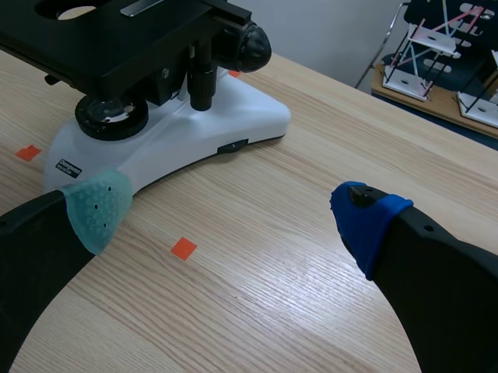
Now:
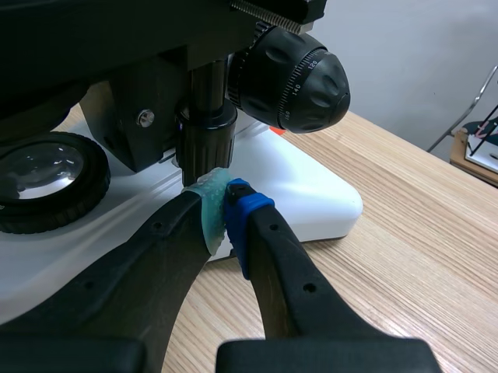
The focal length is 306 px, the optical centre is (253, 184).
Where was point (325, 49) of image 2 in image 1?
[255, 24]
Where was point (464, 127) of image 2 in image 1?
[382, 59]
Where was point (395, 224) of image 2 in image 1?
[315, 127]
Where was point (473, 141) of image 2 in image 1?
[388, 70]
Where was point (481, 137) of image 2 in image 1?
[393, 67]
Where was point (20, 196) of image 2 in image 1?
[108, 121]
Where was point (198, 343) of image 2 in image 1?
[209, 198]
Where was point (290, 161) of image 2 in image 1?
[244, 92]
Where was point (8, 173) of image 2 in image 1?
[98, 112]
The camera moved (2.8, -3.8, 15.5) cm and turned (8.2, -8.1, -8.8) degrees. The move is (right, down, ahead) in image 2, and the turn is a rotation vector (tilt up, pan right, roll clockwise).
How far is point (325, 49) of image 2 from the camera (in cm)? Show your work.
Same point in image 1: (255, 24)
Lens distortion: small
Corrected for the turn = (255, 24) rotated by (-8.2, 8.1, 8.8) degrees = (317, 79)
Disparity in y = 79 - 49 = 30 px
Pixels from centre = 79 - 184 = -105 px
Depth = (focal length × move down - pixels from centre × move ahead) / disparity = (306 × (-3.8) - (-105) × 15.5) / 30 = (-1162.8 - (-1627.5)) / 30 = 464.7 / 30 = 15.5 cm
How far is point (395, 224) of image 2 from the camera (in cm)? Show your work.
Same point in image 1: (315, 127)
Lens distortion: small
Corrected for the turn = (315, 127) rotated by (-8.2, 8.1, 8.8) degrees = (365, 184)
Disparity in y = 184 - 224 = -40 px
Pixels from centre = 184 - 184 = 0 px
Depth = (focal length × move down - pixels from centre × move ahead) / disparity = (306 × (-3.8) - 0 × 15.5) / (-40) = (-1162.8 - 0) / (-40) = -1162.8 / (-40) = 29.1 cm
